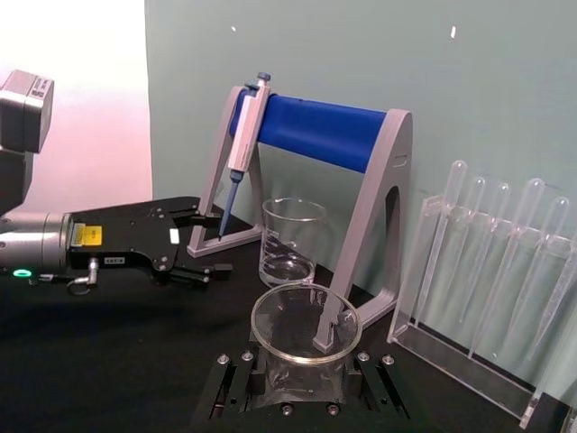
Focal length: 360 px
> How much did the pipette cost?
Can't tell from the photo.
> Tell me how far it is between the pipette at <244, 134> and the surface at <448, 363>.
About 0.381 m.
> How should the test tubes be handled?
Lift them gently one at a time, without squeezing hard, as they may break.
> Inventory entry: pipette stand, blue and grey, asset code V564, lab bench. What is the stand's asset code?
V564
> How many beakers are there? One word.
Two
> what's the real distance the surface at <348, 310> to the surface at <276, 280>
About 0.355 m.
